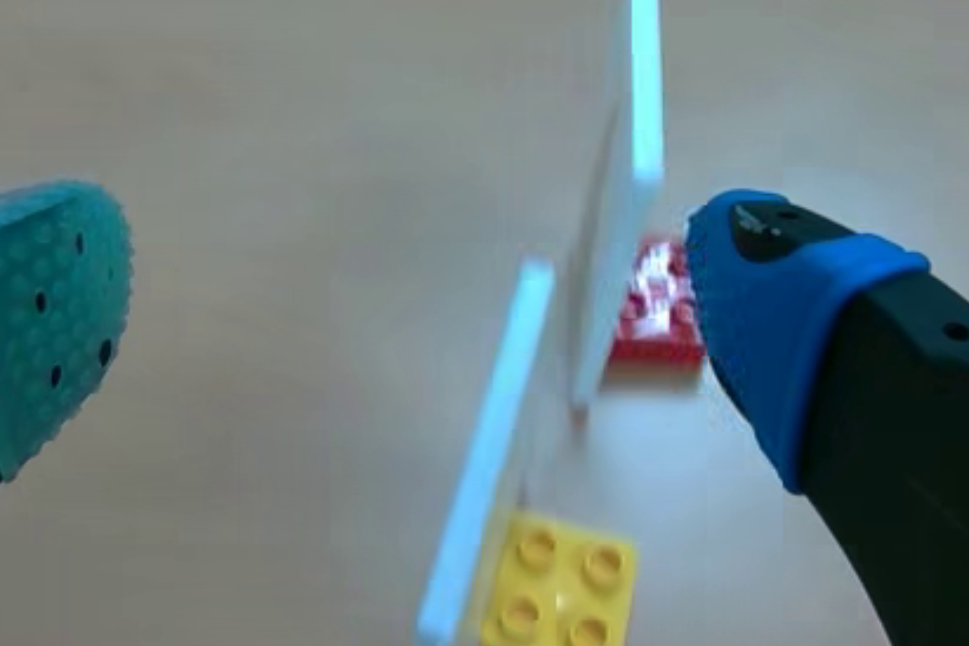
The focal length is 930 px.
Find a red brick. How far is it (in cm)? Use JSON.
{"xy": [658, 307], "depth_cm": 27.6}
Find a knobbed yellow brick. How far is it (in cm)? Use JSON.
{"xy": [557, 595], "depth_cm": 22.8}
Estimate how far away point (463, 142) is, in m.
0.327
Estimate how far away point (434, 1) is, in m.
0.369
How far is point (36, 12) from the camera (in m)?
0.368
